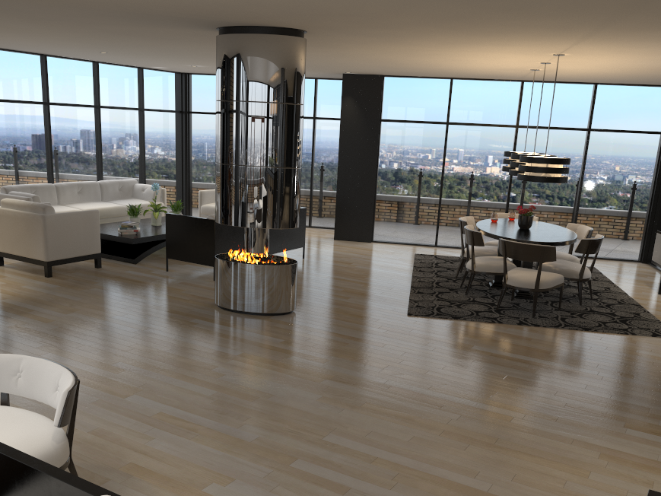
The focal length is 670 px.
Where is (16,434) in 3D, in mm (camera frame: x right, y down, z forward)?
(-1450, 855, 3003)

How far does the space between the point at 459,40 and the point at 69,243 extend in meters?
5.02

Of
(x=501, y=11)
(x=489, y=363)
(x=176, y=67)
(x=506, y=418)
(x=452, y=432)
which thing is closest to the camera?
(x=452, y=432)

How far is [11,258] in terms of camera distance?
825 cm

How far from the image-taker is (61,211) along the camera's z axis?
9.84 meters

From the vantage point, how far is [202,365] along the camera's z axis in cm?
529

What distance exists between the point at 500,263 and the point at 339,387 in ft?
12.0

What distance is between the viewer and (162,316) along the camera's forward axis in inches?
259

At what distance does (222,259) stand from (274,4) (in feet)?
8.84

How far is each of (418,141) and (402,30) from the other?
17.3 feet

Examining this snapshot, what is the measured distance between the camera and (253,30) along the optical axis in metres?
6.35

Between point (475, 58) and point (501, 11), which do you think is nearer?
point (501, 11)

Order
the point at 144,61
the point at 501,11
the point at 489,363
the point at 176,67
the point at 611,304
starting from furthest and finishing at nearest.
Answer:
the point at 176,67
the point at 144,61
the point at 611,304
the point at 489,363
the point at 501,11

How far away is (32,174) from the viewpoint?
10.4 meters

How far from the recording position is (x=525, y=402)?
4.89 metres

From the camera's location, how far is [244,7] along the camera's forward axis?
535 cm

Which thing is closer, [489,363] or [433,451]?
[433,451]

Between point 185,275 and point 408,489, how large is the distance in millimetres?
5485

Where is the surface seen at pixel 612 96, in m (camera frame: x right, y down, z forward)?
(4.37, -2.33, 10.78)

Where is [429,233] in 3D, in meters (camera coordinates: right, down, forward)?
(1.68, -0.24, 11.57)

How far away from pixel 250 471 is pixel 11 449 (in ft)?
5.39

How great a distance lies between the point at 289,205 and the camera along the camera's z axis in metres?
6.65

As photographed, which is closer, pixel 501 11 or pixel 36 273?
pixel 501 11
